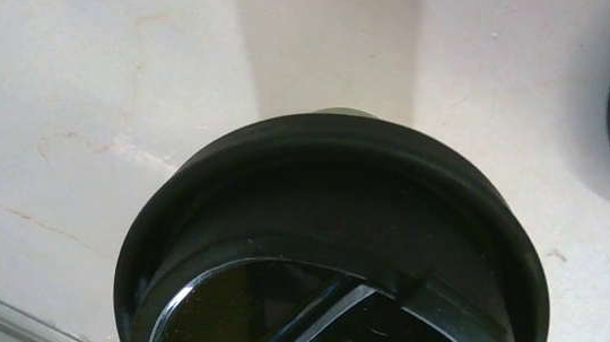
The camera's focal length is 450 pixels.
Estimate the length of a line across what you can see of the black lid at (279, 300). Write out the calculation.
Real size: about 9.2 cm
Edges: (115, 300), (547, 300)
Apparent size = 547 - 115 = 432 px
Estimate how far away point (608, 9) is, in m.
0.160
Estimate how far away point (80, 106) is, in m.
0.187
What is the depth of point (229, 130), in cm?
18.6
